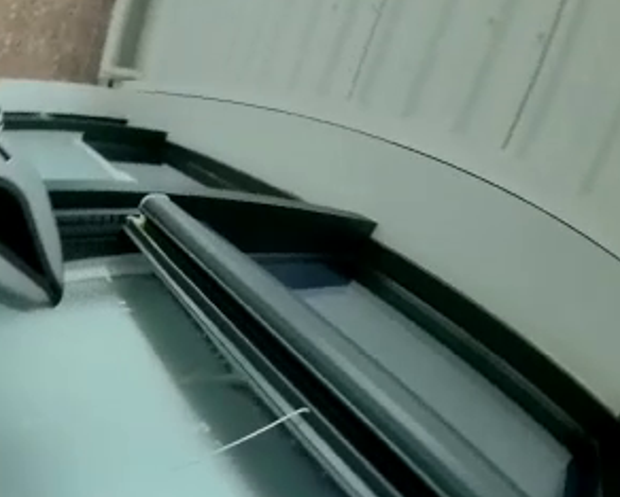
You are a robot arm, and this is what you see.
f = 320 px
Camera-wise, pixel (94,187) or pixel (512,436), which is closer?
A. pixel (512,436)
B. pixel (94,187)
B
What is the distance between the camera and pixel (58,160)?
A. 1038 mm
B. 2821 mm
C. 629 mm
D. 1711 mm
A
Is it pixel (145,132) or pixel (429,224) that's closer to the camera?
A. pixel (429,224)
B. pixel (145,132)
A
So how far away from us is pixel (107,340) in this picture?
A. 315 mm
B. 558 mm
C. 991 mm
A
the depth at pixel (264,105)?
A. 3333 mm
B. 1597 mm
C. 6957 mm
B
What's the as-the-crow-flies distance from pixel (264,105) to pixel (429,224)?
A. 1043 mm
B. 1736 mm
A
